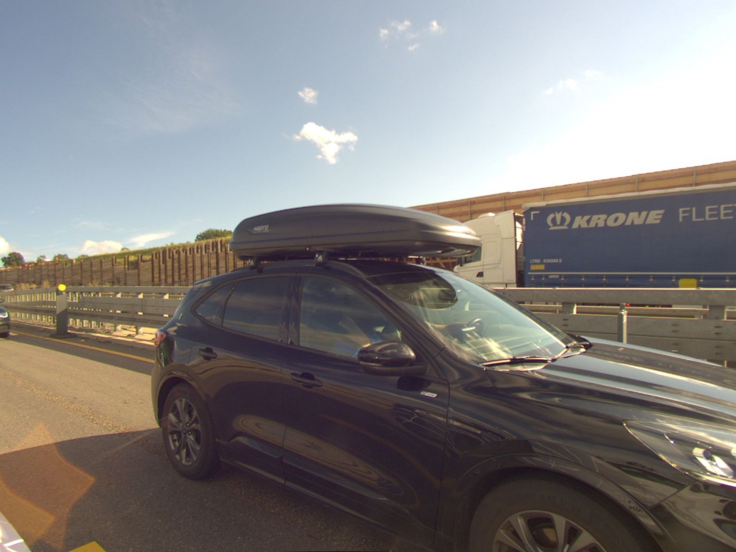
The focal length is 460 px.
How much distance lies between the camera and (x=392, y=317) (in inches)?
156

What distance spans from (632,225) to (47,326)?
1919 cm

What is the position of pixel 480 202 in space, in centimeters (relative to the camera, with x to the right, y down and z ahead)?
(554, -358, 2318)

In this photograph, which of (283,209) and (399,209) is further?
(399,209)

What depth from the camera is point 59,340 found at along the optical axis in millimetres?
11815

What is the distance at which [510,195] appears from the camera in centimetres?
2225

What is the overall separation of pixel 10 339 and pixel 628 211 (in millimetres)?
18169

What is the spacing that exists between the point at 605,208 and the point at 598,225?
21.0 inches

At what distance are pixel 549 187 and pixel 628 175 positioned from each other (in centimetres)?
307

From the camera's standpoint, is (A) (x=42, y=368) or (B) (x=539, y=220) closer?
(A) (x=42, y=368)

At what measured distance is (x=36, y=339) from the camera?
12.2 m

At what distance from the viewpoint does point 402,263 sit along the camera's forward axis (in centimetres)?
395

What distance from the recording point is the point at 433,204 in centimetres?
2477

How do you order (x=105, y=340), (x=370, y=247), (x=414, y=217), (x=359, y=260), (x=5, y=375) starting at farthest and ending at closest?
1. (x=414, y=217)
2. (x=105, y=340)
3. (x=5, y=375)
4. (x=359, y=260)
5. (x=370, y=247)

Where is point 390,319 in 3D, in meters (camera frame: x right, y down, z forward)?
(0.18, 0.36, 3.84)

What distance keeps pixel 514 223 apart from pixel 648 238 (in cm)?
401

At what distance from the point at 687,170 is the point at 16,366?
21.8 m

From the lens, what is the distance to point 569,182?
2061 cm

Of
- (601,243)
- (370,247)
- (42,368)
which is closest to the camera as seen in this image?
(370,247)

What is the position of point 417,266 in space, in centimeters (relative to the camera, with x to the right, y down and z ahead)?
(41, -8, 386)

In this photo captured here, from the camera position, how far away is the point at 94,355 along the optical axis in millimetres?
9230

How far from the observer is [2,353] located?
378 inches

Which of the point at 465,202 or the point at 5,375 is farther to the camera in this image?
the point at 465,202
